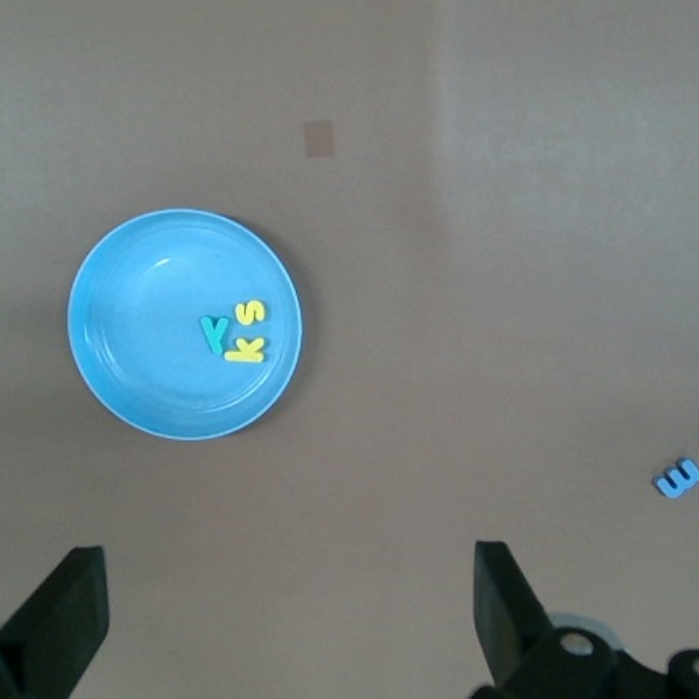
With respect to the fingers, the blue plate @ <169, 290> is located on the left.
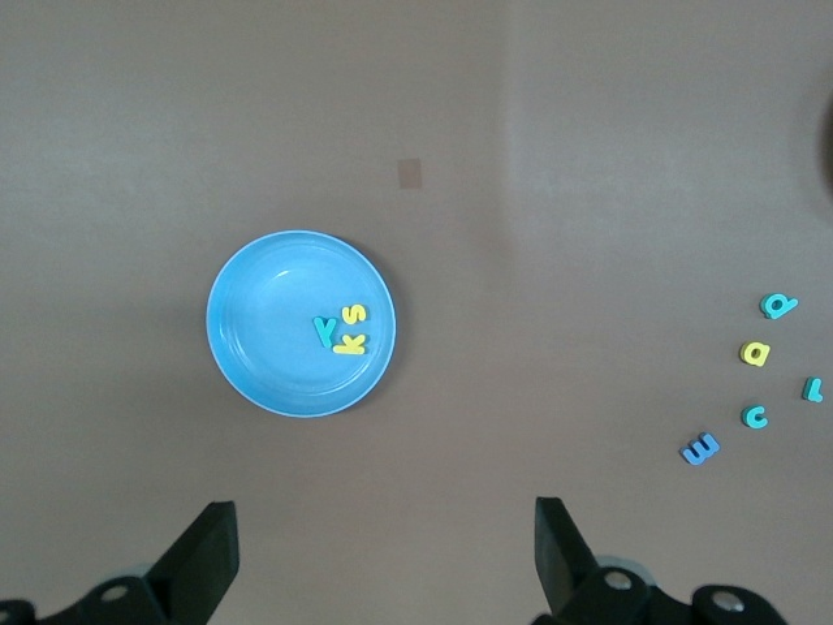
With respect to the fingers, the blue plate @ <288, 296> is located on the left.
